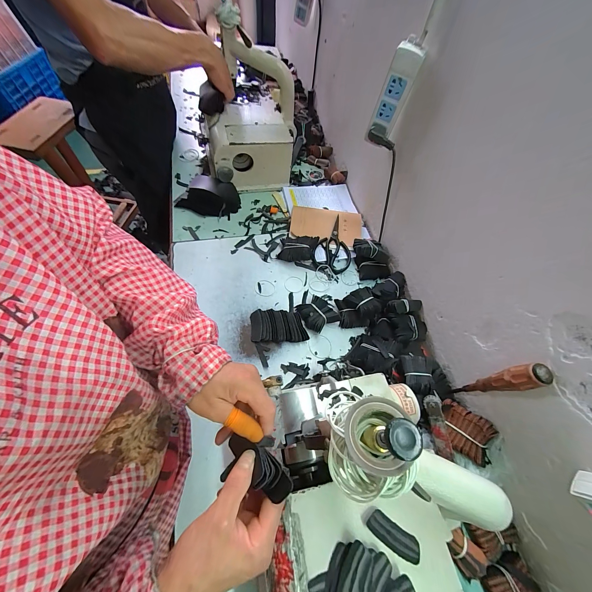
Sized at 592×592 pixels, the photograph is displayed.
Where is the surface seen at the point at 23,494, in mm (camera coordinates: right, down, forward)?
(-184, 134, 171)

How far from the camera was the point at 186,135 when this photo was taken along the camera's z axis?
84.3 centimetres

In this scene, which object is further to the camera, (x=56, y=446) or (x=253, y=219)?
(x=253, y=219)

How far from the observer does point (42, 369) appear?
0.594 ft

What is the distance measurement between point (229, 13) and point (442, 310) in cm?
86.8

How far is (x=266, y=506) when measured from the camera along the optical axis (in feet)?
0.788

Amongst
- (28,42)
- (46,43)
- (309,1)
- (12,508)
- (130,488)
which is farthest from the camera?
(28,42)

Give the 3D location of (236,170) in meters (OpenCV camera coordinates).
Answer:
(-0.170, -0.357, 0.720)

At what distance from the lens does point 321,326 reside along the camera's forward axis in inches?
22.41

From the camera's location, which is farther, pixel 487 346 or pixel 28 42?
pixel 28 42

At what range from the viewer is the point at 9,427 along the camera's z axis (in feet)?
0.488

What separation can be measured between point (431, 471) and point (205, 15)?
2827mm

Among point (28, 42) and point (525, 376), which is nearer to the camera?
point (525, 376)

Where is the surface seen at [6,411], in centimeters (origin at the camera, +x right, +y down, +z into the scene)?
(-17.1, 6.8, 14.9)

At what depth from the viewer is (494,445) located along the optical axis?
1.385ft

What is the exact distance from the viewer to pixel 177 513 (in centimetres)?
39.0

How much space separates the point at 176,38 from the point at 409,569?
909 mm

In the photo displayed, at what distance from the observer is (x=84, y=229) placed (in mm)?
271

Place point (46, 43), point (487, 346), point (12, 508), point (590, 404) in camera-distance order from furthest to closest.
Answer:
1. point (46, 43)
2. point (487, 346)
3. point (590, 404)
4. point (12, 508)

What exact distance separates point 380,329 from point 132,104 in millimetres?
864

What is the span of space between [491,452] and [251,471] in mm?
422

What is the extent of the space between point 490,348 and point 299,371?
344 mm

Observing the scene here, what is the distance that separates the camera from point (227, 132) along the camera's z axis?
66.0cm
